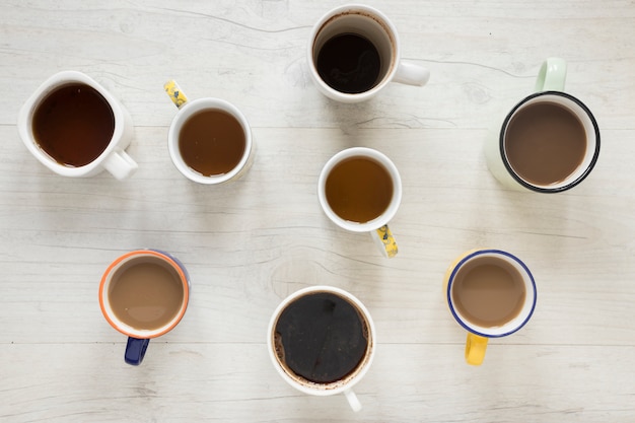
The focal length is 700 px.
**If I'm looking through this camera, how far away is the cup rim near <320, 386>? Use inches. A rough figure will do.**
About 24 inches

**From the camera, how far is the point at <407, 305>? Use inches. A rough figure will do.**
About 26 inches

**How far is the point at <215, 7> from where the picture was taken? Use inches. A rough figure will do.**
About 26 inches

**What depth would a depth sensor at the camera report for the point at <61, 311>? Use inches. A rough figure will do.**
About 26 inches

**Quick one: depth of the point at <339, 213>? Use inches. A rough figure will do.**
About 25 inches

